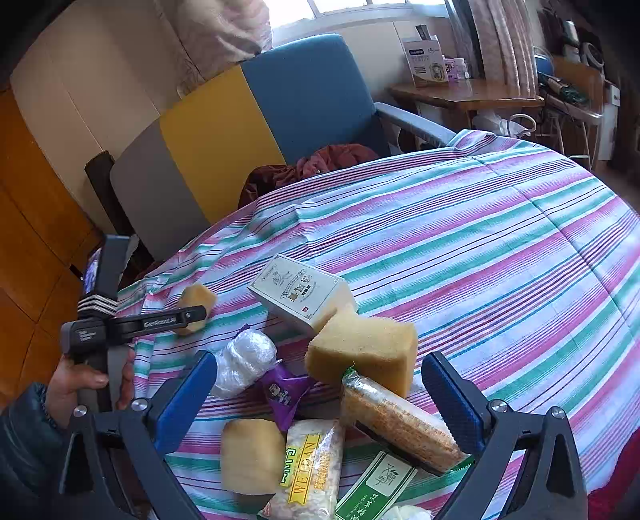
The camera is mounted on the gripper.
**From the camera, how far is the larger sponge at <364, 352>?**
0.155 meters.

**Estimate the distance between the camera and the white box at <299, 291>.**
0.221 meters.

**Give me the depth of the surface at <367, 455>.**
0.153 meters.

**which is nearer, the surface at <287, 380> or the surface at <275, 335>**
The surface at <287, 380>.

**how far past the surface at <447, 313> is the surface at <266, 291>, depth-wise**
0.032 meters.

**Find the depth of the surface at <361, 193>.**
0.366 meters.

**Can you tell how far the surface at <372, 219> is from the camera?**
0.321 meters.

